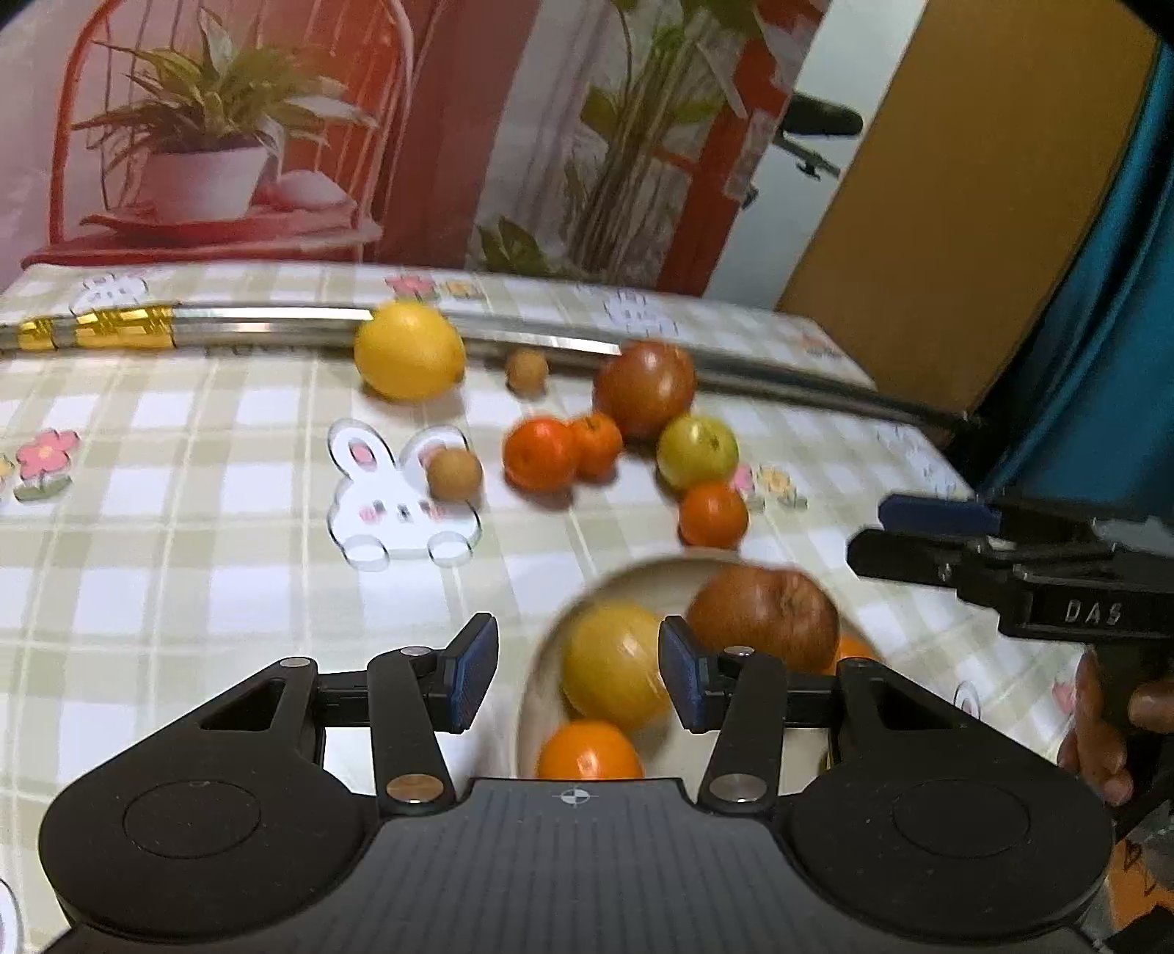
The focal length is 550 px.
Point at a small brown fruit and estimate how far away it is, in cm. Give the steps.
Location: (454, 472)
Opposite edges: (426, 475), (482, 475)
Span in pixels = 482 - 426 = 56 px
Real span ~ 2.6 cm
Distance from the camera = focal length * real span / span in pixels = 550 * 2.6 / 56 = 25.5 cm
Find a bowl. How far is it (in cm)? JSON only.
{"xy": [666, 584], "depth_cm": 23.6}
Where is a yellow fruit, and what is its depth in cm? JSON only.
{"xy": [409, 352], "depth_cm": 26.6}
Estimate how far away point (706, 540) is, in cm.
27.2
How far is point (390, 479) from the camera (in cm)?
25.3
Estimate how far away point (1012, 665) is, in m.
0.291
